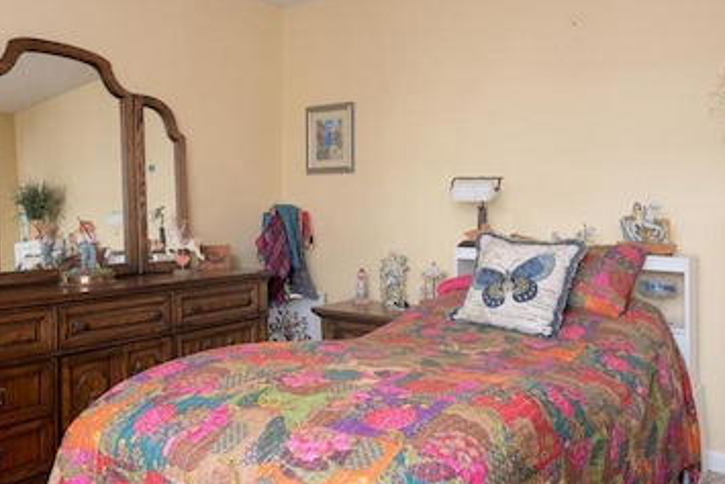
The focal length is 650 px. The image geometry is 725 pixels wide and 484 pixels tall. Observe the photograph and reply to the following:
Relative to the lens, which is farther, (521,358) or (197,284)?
(197,284)

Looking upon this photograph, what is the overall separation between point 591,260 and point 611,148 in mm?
755

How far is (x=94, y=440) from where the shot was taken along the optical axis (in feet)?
5.16

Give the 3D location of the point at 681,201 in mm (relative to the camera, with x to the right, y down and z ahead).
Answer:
(1519, -194, 2961)

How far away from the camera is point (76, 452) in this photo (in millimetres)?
1589

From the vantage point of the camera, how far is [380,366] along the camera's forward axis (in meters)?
1.85

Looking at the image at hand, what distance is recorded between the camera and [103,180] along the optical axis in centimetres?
353

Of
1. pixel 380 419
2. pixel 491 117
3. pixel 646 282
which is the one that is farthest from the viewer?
pixel 491 117

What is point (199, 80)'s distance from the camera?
4.04 m

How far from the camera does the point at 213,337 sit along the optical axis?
3.49 meters

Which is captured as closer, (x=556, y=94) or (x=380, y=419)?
(x=380, y=419)

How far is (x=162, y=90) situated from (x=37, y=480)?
213 centimetres

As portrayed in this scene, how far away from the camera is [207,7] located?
407 cm

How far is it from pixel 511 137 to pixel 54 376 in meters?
2.49

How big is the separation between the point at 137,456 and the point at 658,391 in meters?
1.71

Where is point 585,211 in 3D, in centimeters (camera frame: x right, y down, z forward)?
(115, -16, 324)

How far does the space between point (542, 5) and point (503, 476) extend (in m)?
2.84

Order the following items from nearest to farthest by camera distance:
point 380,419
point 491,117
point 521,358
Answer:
point 380,419, point 521,358, point 491,117

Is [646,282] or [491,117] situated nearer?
[646,282]

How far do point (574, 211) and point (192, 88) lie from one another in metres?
2.34

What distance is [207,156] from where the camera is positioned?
4.07m

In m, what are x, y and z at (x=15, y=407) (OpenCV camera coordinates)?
(-1.37, 0.66, 2.70)

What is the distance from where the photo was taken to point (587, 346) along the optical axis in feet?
7.19
